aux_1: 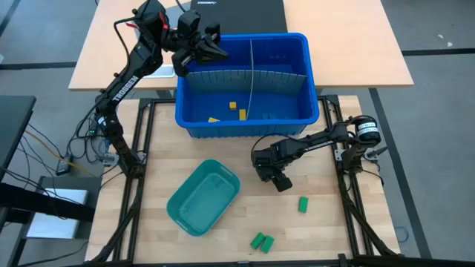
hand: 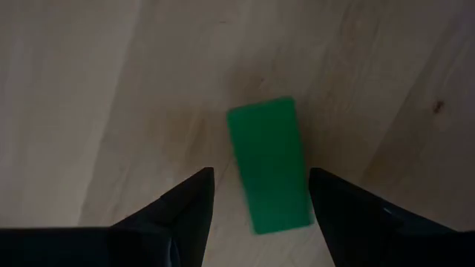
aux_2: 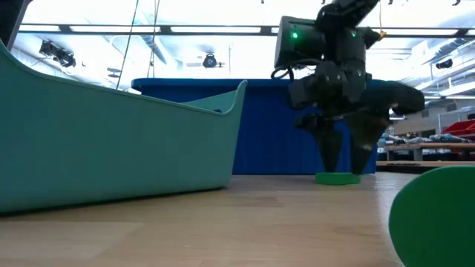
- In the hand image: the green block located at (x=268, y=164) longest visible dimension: 0.065 m
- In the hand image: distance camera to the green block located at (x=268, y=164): 0.113 m
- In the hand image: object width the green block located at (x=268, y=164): 0.031 m
